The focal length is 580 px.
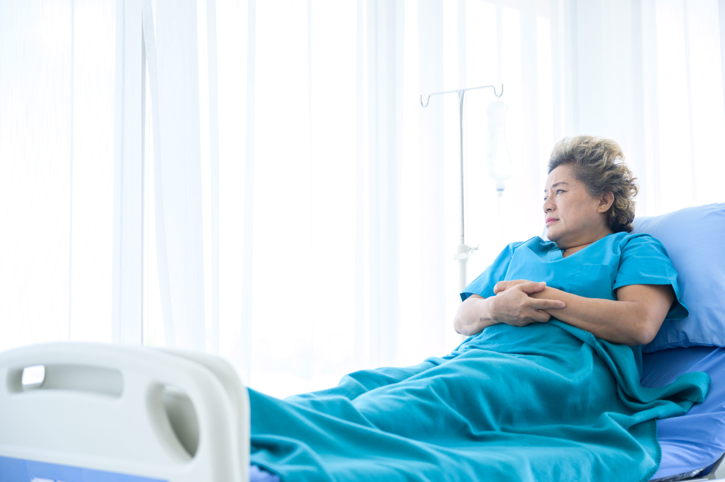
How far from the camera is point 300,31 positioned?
240cm

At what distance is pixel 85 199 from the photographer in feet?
6.36

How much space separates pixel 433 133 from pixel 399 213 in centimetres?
44

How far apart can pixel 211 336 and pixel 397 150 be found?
1.20m

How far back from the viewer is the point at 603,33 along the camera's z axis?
3.13 m

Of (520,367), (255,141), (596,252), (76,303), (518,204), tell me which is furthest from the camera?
(518,204)

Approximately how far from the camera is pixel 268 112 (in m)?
2.32

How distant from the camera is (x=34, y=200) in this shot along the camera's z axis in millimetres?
1855

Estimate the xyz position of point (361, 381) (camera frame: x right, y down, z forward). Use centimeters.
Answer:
(0, 33, 133)

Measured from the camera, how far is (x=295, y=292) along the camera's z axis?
7.70 feet

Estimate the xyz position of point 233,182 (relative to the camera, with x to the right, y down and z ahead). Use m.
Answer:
(-0.50, -0.22, 2.22)

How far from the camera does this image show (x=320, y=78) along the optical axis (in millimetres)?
2461

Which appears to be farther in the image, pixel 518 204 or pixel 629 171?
pixel 518 204

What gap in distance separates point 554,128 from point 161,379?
288cm

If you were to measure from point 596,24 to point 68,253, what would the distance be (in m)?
2.85

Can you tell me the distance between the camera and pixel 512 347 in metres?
1.44

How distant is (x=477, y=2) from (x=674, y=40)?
38.5 inches

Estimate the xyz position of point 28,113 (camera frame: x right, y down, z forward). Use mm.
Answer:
(-1078, -413, 1859)

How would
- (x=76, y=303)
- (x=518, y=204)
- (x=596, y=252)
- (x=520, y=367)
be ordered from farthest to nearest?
1. (x=518, y=204)
2. (x=76, y=303)
3. (x=596, y=252)
4. (x=520, y=367)

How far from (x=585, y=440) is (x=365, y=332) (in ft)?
4.78

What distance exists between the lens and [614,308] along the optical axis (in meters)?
1.36

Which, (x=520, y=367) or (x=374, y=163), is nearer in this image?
(x=520, y=367)
